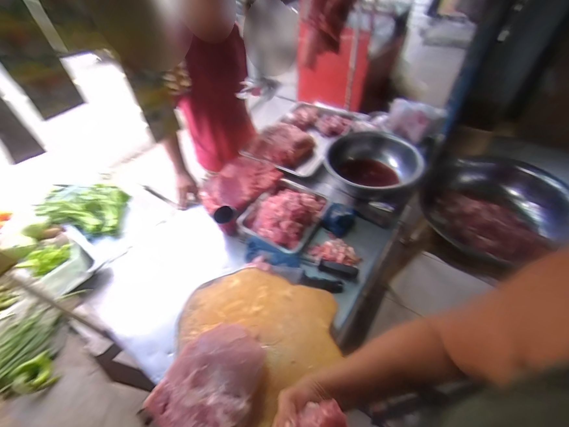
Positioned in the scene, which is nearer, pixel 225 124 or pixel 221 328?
pixel 221 328

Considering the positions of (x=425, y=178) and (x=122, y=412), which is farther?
(x=425, y=178)

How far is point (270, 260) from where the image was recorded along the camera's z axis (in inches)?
33.39

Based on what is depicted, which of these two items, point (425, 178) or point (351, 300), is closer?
point (351, 300)

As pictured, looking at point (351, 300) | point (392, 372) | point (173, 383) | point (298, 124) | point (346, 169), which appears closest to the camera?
point (392, 372)

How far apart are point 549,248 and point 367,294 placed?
0.815m

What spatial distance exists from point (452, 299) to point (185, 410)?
143.3 cm

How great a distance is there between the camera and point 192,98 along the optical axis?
1.087 metres

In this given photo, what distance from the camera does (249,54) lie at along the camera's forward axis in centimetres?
85.8

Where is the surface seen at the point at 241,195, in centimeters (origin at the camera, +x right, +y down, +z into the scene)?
(-17.0, -7.3, 101.8)

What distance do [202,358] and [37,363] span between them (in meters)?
0.377

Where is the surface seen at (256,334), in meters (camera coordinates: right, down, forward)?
(-0.067, 0.289, 0.613)

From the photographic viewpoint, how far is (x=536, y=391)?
17.5cm

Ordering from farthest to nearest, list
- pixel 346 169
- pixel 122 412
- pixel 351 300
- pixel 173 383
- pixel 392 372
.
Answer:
pixel 346 169, pixel 351 300, pixel 122 412, pixel 173 383, pixel 392 372

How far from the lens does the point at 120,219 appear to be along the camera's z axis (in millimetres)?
1009

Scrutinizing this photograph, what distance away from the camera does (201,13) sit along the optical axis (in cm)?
84.2

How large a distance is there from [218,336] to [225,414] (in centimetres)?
12.5

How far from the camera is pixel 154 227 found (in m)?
0.984

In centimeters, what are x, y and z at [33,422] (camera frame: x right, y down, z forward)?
(-46.3, 38.5, 47.3)

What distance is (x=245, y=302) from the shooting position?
67.4 cm

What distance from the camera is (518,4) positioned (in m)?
1.309

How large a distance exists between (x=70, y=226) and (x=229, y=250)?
0.613m

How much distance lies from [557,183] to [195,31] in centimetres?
157.0
